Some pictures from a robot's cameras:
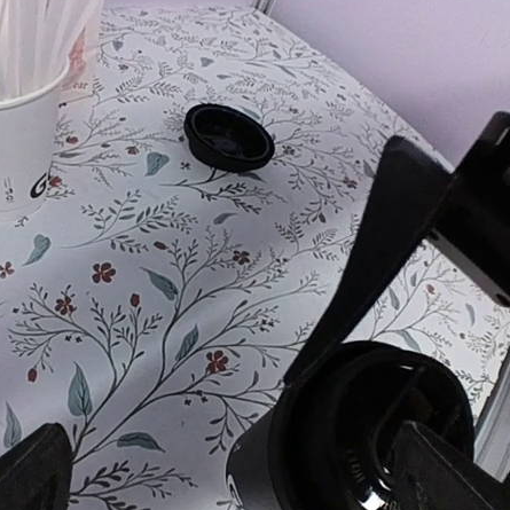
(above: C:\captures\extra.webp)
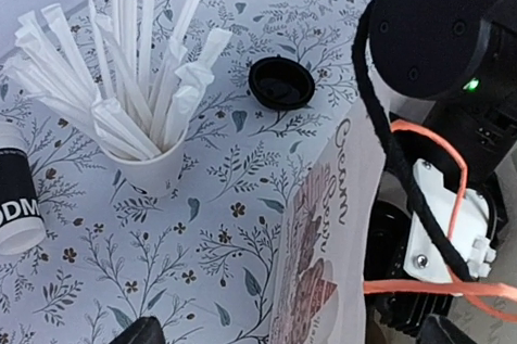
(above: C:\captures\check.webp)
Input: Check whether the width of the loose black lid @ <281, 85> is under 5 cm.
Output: No.
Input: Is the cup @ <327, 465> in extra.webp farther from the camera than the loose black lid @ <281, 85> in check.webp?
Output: No.
